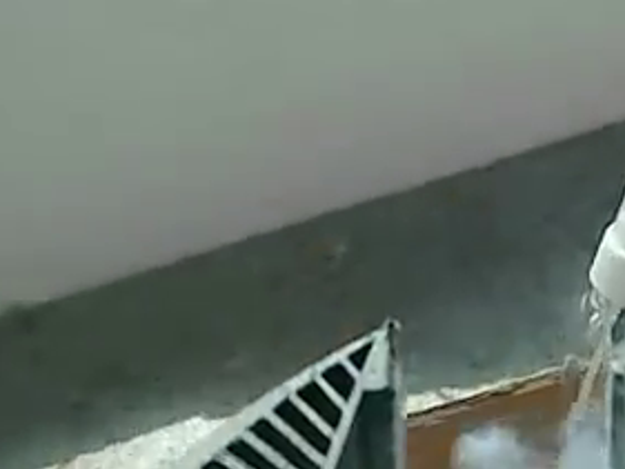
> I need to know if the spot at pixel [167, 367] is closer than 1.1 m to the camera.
yes
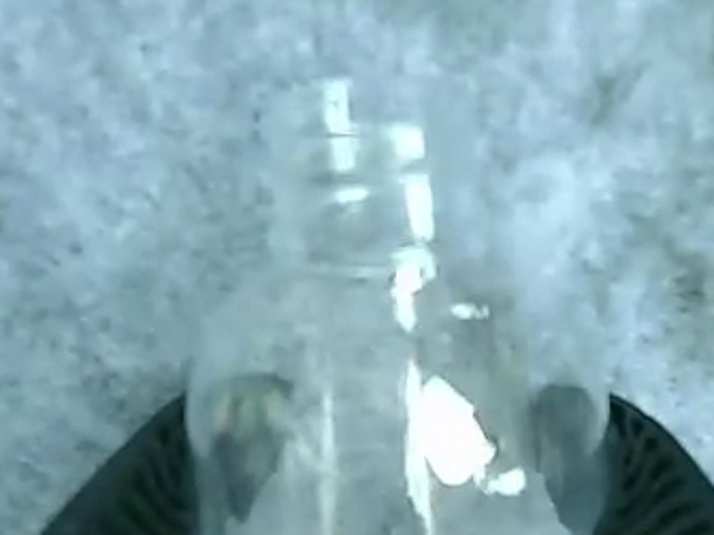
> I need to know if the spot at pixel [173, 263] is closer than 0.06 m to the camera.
no
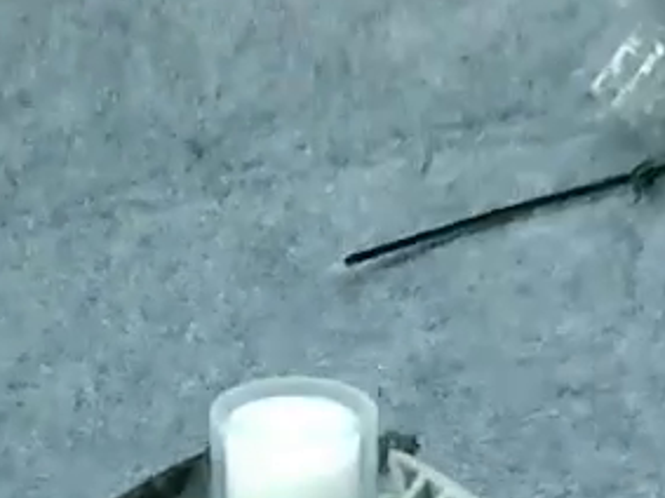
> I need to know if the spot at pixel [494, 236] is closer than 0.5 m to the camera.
yes
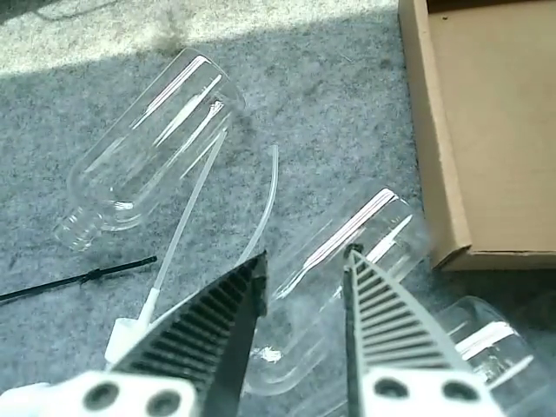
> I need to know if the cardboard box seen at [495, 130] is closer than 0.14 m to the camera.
no
